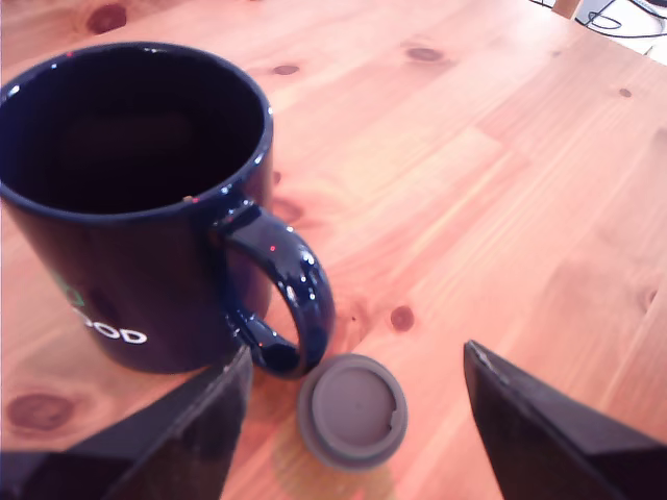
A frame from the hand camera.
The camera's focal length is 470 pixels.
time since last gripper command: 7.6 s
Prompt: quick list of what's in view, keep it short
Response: blue mug, round grey cap-like piece, wooden table, gripper fingers, some cables

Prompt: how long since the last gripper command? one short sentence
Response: The last gripper command was 7.6 s ago.

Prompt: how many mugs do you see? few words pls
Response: just one

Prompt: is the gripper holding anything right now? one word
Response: No

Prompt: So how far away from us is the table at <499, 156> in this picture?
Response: The camera is 0.295 m from the table at <499, 156>.

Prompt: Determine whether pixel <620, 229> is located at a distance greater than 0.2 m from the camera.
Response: Yes

